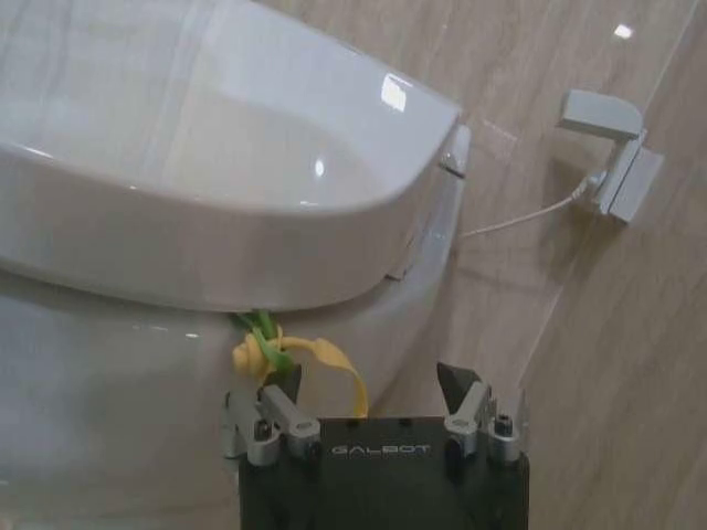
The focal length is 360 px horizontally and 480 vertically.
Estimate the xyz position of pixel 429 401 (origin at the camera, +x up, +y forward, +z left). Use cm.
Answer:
(-21.2, 78.2, -15.4)

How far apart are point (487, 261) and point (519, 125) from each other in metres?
0.214

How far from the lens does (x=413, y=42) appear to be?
74.5cm

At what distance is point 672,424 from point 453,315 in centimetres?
43.0

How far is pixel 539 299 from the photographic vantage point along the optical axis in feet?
2.318

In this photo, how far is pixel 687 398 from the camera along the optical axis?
0.342 metres

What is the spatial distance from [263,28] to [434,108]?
0.699ft

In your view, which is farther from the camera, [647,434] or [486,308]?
[486,308]

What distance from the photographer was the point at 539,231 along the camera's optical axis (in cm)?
71.8

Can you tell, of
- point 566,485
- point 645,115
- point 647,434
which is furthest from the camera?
point 645,115

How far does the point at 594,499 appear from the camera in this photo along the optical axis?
0.405 m

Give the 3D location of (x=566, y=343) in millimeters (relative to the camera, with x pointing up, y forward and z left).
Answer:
(-93, 611, -356)

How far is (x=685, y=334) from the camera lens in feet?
1.228

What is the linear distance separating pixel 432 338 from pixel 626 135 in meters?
0.434

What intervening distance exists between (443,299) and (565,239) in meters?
0.252

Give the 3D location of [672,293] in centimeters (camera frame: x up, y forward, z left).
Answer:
(-1.9, 41.5, -36.6)

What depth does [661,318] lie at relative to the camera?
41.7 cm

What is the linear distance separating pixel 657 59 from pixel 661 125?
0.136 m

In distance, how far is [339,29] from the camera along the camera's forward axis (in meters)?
0.769

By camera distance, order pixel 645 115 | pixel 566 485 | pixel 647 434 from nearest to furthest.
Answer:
1. pixel 647 434
2. pixel 566 485
3. pixel 645 115

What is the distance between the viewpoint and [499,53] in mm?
714

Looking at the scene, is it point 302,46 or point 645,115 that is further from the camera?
point 645,115

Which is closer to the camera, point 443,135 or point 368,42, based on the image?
point 443,135
